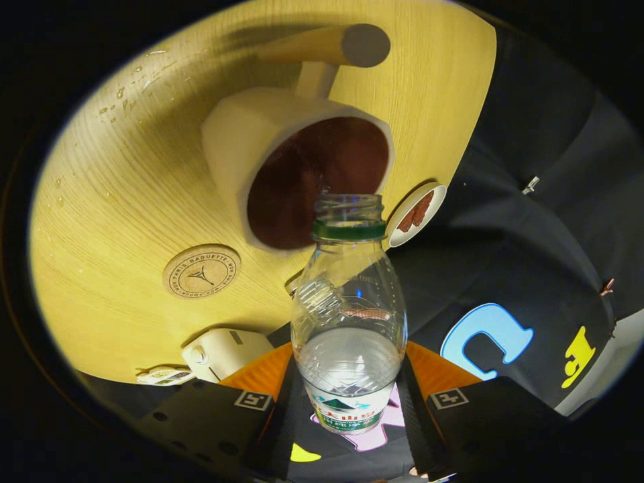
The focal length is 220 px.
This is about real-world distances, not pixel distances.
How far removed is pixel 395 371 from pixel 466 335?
598 millimetres

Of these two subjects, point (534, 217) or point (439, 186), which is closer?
point (439, 186)

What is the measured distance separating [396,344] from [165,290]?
0.251 meters

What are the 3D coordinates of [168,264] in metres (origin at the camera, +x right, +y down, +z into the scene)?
(-0.165, 0.025, 0.190)

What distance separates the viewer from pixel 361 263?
8.7 centimetres

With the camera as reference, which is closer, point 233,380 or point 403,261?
point 233,380

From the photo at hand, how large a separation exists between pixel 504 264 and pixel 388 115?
69.2 centimetres

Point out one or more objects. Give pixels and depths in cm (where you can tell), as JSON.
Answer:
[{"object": "uncapped bottle", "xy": [349, 314], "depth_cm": 8.4}, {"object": "cup", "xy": [298, 171]}, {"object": "tabletop", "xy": [118, 201]}, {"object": "coaster", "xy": [201, 271], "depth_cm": 23.0}]

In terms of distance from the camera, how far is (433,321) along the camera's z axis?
53.1 centimetres

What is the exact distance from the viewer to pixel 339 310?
8.5 centimetres

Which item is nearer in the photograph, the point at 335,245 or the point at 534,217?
the point at 335,245

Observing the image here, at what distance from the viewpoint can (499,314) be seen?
18.84 inches

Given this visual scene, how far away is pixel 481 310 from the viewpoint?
19.89 inches

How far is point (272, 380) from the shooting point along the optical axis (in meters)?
0.083

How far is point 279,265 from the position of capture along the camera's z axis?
0.341 m

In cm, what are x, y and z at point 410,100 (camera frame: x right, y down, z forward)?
(10.3, -20.9, 20.6)

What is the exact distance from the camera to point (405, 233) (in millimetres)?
545

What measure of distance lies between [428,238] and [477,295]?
27.4 centimetres
